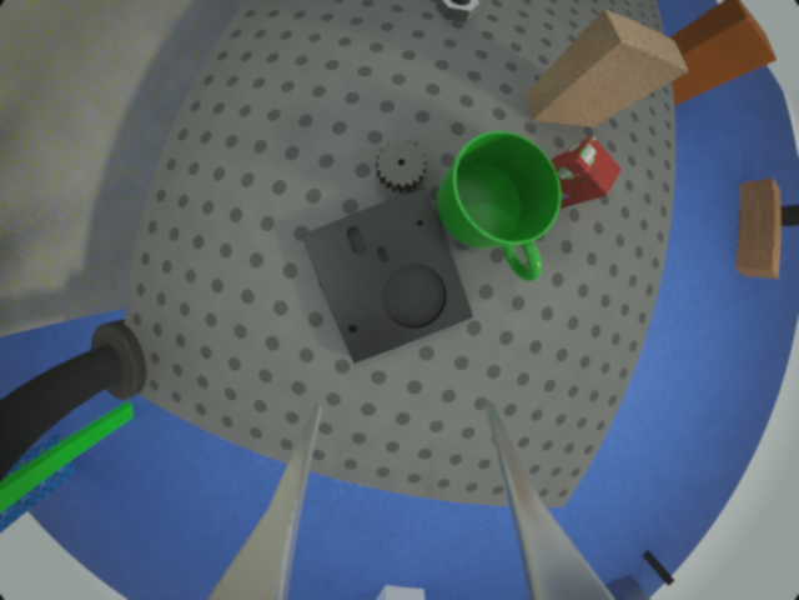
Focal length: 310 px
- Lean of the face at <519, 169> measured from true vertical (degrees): 1
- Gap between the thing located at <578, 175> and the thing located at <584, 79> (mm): 48
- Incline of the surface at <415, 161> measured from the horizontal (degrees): 0
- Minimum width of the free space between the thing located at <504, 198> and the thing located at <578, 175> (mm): 7
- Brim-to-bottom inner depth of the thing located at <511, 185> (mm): 66
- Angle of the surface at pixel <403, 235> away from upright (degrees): 90
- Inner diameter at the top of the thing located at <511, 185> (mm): 77
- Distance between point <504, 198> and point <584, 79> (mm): 128
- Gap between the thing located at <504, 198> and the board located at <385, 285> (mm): 5
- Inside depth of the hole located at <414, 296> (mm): 10
